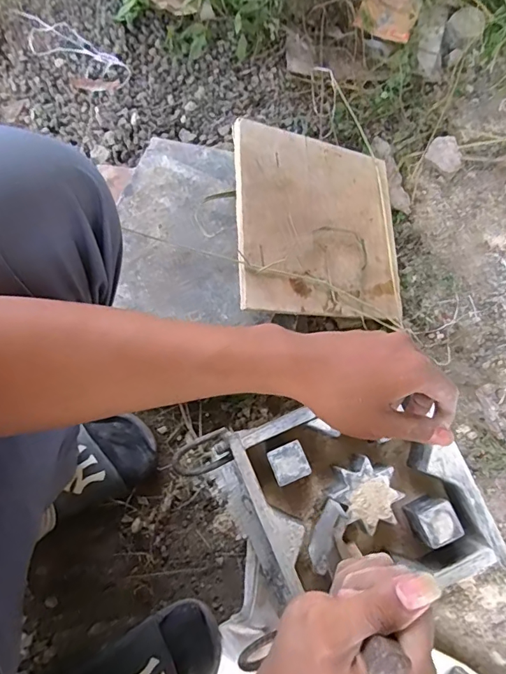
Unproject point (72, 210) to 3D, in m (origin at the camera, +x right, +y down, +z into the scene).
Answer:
(-0.117, -0.082, 0.301)

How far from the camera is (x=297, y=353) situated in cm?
31.7

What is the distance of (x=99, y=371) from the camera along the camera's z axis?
0.276 metres

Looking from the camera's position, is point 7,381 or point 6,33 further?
point 6,33

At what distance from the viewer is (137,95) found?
2.314 feet

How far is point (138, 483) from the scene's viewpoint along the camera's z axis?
0.600m

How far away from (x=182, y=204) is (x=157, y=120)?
177 millimetres

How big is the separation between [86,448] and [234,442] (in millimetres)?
213

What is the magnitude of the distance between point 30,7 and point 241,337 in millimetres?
716

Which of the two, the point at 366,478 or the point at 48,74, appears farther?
the point at 48,74

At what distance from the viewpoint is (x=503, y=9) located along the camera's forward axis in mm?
706

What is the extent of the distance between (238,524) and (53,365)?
16.59 inches

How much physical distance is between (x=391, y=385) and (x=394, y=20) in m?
0.649

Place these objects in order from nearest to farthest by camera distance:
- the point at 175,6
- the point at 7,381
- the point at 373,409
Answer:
the point at 7,381, the point at 373,409, the point at 175,6

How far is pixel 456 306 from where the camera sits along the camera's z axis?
0.663 metres

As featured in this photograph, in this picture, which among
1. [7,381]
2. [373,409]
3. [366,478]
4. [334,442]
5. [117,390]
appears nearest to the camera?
[7,381]

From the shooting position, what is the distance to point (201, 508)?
2.026 ft

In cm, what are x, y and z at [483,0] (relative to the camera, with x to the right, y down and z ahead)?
(35.7, -52.1, 71.4)

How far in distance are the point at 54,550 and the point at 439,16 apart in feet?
3.122

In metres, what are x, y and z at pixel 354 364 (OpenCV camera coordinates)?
(0.071, 0.019, 0.317)

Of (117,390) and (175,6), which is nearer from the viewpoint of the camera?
(117,390)

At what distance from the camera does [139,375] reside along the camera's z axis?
28.5 cm

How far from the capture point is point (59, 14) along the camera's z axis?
28.09 inches
